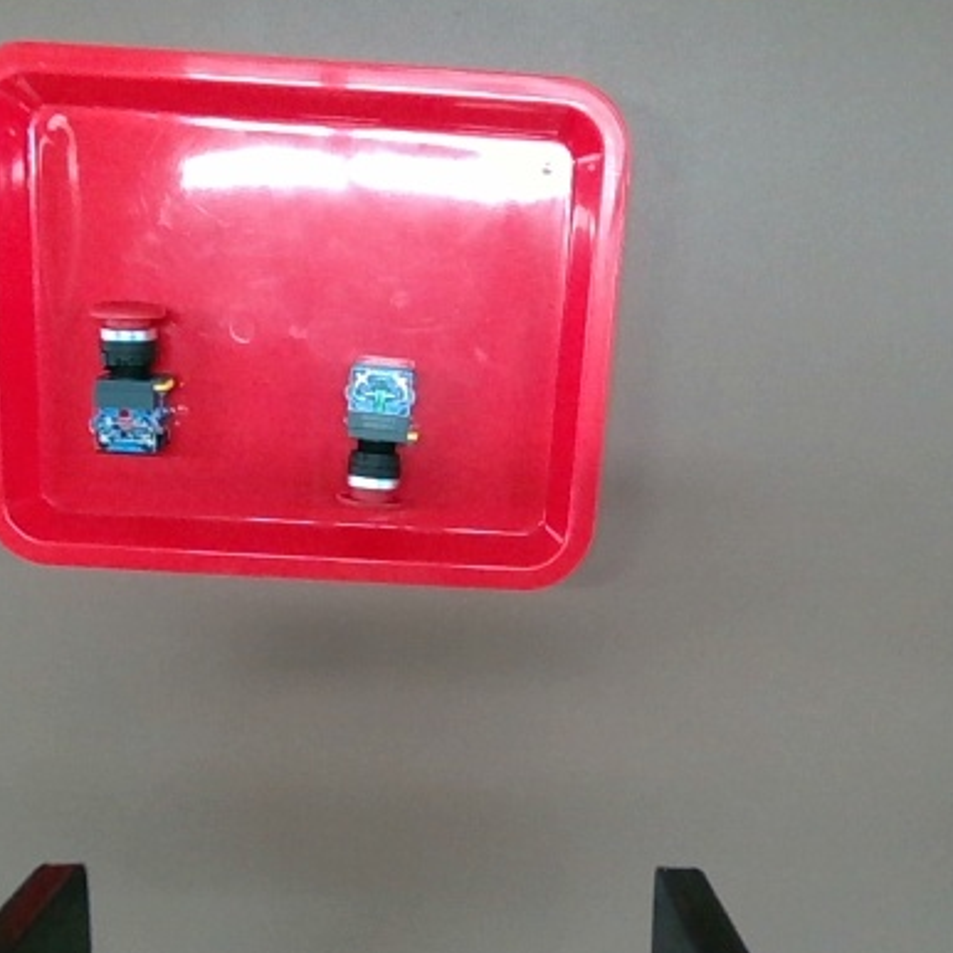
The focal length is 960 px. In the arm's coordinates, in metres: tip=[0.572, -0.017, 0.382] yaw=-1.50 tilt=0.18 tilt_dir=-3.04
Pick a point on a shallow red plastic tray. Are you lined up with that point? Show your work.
Shallow red plastic tray: at (319, 218)
Where the gripper would land: (411, 455)
Gap right in the picture ≈ -0.044 m
Gap up in the picture ≈ 0.127 m
Picture right, in the arm's axes = (cos(yaw), sin(yaw)) = (cos(-1.50), sin(-1.50)) = (0.071, -0.997)
Picture up, in the arm's axes = (-sin(yaw), cos(yaw)) = (0.997, 0.071)
Move = gap right × picture right + gap up × picture up = -0.044 × (0.071, -0.997) + 0.127 × (0.997, 0.071) = (0.123, 0.053) m
Target = tip + move = (0.572, -0.017) + (0.123, 0.053) = (0.695, 0.036) m
Distance to move = √(0.123² + 0.053²) = 0.134 m
Lined up (within 0.02 m)? 0.134 ≥ 0.02, so no
